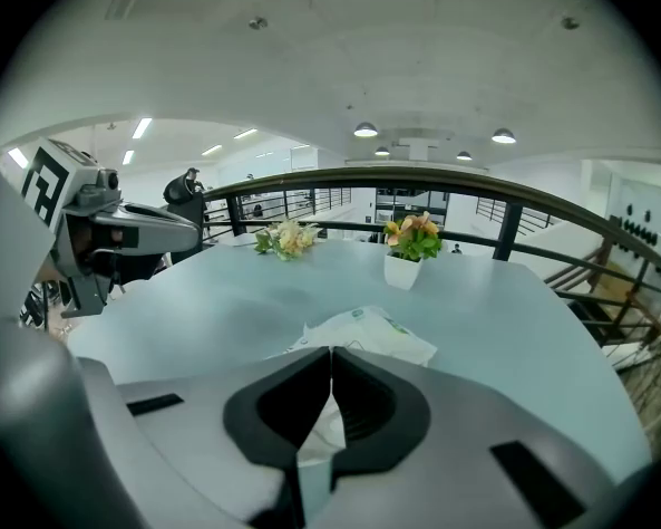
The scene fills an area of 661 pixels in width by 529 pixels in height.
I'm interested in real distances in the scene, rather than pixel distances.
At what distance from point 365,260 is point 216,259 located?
1.537ft

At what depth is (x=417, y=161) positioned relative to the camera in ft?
16.139

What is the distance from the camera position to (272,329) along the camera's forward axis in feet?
0.779

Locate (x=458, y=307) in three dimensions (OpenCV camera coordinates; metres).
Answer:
(0.233, 0.078, 0.255)

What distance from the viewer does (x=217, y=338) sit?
21.6cm

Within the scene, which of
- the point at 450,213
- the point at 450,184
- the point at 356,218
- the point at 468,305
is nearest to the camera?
the point at 468,305

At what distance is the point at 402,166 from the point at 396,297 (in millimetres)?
481

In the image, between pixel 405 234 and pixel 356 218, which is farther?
pixel 356 218

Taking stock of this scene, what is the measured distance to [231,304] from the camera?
0.957ft

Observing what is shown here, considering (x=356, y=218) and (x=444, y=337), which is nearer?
(x=444, y=337)

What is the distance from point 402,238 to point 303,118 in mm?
4702

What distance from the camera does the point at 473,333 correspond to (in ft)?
0.655

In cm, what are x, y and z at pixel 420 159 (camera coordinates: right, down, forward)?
(302.7, -358.2, 472.0)

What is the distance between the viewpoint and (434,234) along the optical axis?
264 millimetres

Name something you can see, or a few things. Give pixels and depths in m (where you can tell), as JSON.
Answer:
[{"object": "pack", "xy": [371, 328], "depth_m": 0.186}, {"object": "crumpled white wipe", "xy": [326, 425]}]

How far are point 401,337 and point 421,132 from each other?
6.407m

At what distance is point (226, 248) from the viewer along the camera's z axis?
588 millimetres

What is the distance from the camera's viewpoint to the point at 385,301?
287mm
